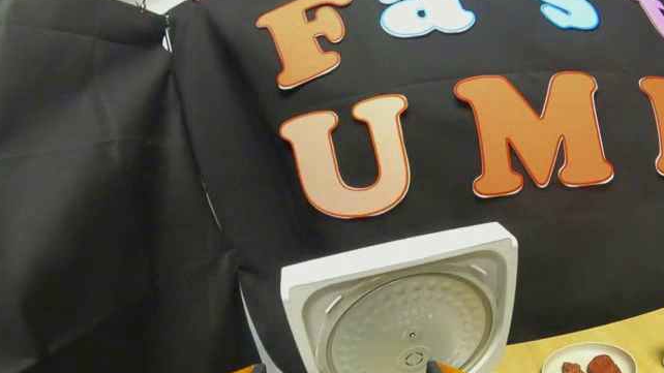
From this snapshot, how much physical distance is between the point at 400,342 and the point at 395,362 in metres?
0.034

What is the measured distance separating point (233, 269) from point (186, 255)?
0.691 feet

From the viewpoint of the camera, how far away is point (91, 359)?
0.423m

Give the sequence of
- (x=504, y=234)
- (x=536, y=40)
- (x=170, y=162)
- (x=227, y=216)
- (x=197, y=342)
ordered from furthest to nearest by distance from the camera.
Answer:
(x=227, y=216), (x=170, y=162), (x=197, y=342), (x=536, y=40), (x=504, y=234)

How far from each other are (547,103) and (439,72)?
0.263 meters

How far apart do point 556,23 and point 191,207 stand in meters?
1.125

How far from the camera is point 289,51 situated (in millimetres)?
863

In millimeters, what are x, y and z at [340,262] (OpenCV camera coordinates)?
(8, 76, 283)

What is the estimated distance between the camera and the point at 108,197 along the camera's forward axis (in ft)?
2.011

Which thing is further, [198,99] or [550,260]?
[198,99]

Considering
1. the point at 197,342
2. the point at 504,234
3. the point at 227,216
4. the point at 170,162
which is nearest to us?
the point at 504,234

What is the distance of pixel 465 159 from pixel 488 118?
12.2 cm

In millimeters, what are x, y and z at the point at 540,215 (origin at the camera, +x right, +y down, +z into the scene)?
(471, 58, 640)

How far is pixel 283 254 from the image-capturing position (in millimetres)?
968

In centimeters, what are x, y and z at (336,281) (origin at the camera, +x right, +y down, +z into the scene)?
(0.4, 9.2, 27.2)

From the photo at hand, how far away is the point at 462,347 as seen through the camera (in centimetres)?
31.3

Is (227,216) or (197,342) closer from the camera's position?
(197,342)

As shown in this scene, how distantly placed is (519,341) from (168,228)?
977 millimetres

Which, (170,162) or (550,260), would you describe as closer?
(550,260)

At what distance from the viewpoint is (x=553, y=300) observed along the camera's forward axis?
63.0 centimetres

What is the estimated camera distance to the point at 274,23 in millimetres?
874

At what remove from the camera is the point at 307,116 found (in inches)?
33.89

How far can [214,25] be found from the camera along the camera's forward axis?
0.955 m
